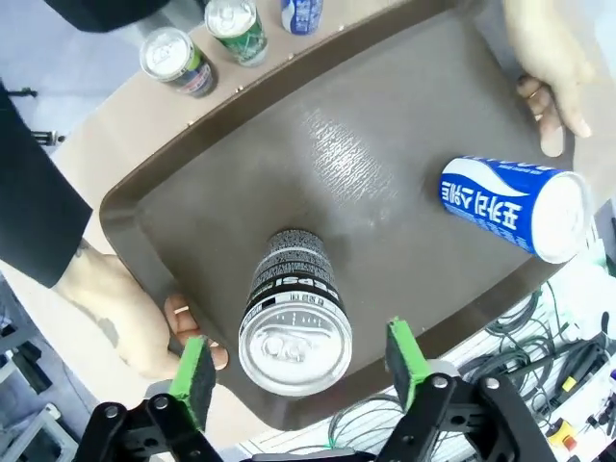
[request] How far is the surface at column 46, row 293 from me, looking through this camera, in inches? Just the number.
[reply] 19
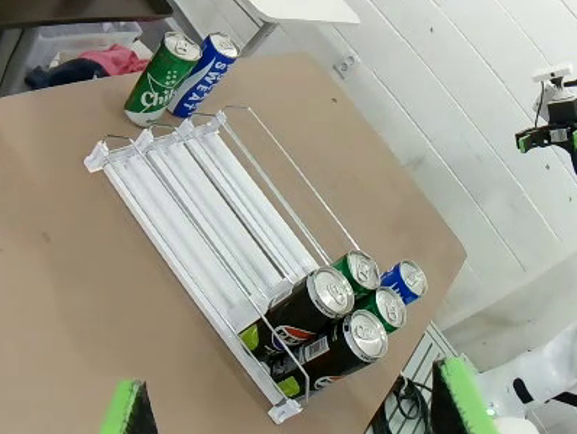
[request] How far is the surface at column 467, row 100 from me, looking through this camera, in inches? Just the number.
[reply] 76
